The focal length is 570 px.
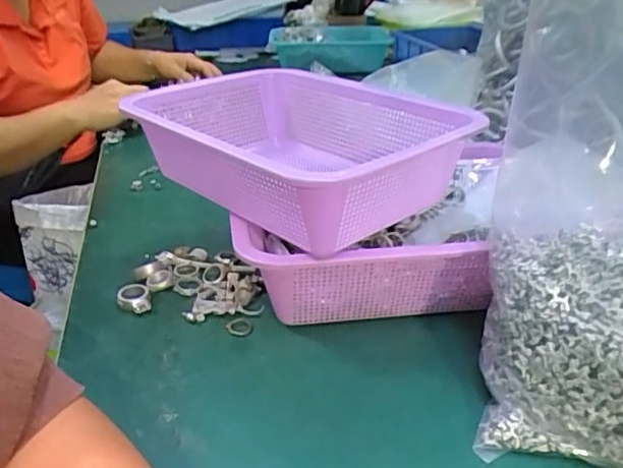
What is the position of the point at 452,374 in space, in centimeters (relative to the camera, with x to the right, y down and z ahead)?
(10.1, 10.1, 40.7)

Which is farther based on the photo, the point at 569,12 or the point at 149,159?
the point at 149,159

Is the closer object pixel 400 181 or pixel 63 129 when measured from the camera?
pixel 400 181

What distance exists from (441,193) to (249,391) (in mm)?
208

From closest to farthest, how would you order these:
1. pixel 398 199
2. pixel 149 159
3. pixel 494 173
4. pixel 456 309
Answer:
pixel 398 199
pixel 456 309
pixel 494 173
pixel 149 159

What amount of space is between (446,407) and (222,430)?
147 millimetres

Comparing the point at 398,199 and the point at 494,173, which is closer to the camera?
the point at 398,199

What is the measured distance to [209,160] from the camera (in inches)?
15.16

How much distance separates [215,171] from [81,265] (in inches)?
8.38

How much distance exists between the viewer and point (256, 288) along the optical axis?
490 millimetres

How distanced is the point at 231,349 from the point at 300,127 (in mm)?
228

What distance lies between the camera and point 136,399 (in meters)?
0.382

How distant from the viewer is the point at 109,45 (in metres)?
1.042

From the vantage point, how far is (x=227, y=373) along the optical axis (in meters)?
0.407

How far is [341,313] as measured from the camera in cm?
44.8

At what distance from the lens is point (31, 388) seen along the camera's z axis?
24.9 centimetres

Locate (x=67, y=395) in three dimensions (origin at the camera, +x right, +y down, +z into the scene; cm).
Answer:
(-12.1, 8.0, 28.1)

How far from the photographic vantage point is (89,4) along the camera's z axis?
0.991 meters

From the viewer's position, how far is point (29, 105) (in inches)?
34.97

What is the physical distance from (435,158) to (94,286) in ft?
1.006

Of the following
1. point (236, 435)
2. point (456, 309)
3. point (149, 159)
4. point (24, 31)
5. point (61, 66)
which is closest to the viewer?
point (236, 435)

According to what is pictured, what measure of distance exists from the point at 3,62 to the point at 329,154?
0.544 m

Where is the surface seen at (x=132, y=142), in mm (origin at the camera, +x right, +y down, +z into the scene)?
(-255, -130, 807)
